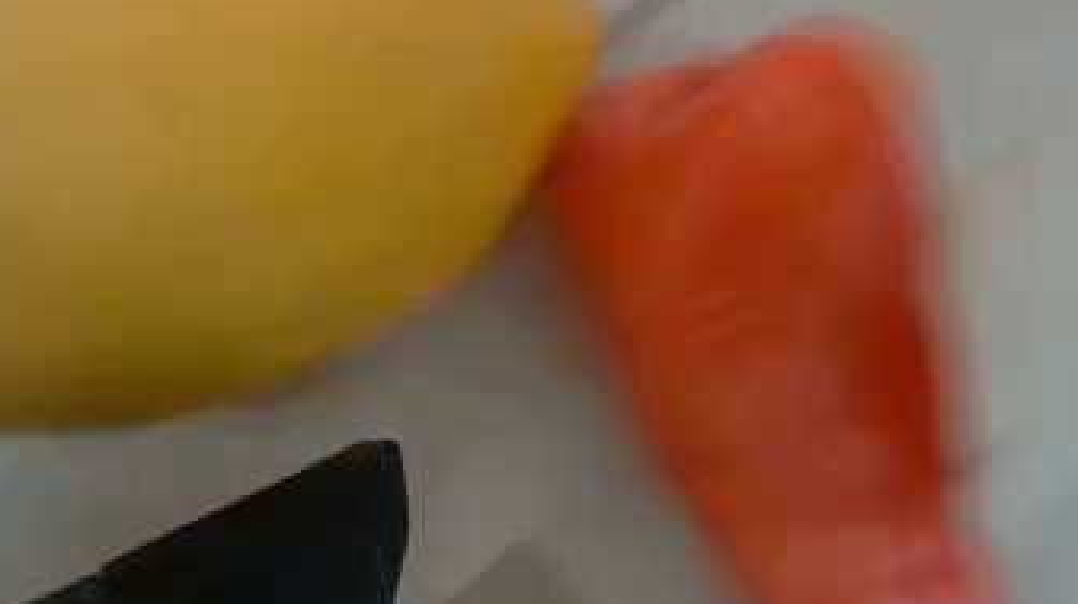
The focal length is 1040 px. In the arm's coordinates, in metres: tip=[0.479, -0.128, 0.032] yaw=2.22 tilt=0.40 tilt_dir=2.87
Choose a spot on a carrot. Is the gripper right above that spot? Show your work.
Carrot: at (817, 433)
Going straight down, the gripper lands at: (790, 494)
Gap right in the image ≈ -0.001 m
Gap up in the image ≈ 0.008 m
Image right, in the arm's axes = (cos(yaw), sin(yaw)) = (cos(2.22), sin(2.22)) = (-0.605, 0.797)
Image up, in the arm's axes = (-sin(yaw), cos(yaw)) = (-0.797, -0.605)
Move = gap right × image right + gap up × image up = -0.001 × (-0.605, 0.797) + 0.008 × (-0.797, -0.605) = (-0.006, -0.006) m
Target = tip + move = (0.479, -0.128) + (-0.006, -0.006) = (0.473, -0.134) m
Length of the move = √((-0.006)² + (-0.006)²) = 0.008 m
Lined up (within 0.02 m)? 0.008 < 0.02, so yes
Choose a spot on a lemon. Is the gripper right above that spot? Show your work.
Lemon: at (81, 65)
Going straight down, the gripper lands at: (790, 494)
Gap right in the image ≈ -0.060 m
Gap up in the image ≈ 0.040 m
Image right, in the arm's axes = (cos(yaw), sin(yaw)) = (cos(2.22), sin(2.22)) = (-0.605, 0.797)
Image up, in the arm's axes = (-sin(yaw), cos(yaw)) = (-0.797, -0.605)
Move = gap right × image right + gap up × image up = -0.060 × (-0.605, 0.797) + 0.040 × (-0.797, -0.605) = (0.004, -0.072) m
Target = tip + move = (0.479, -0.128) + (0.004, -0.072) = (0.483, -0.200) m
Length of the move = √(0.004² + (-0.072)²) = 0.072 m
Lined up (within 0.02 m)? 0.072 ≥ 0.02, so no
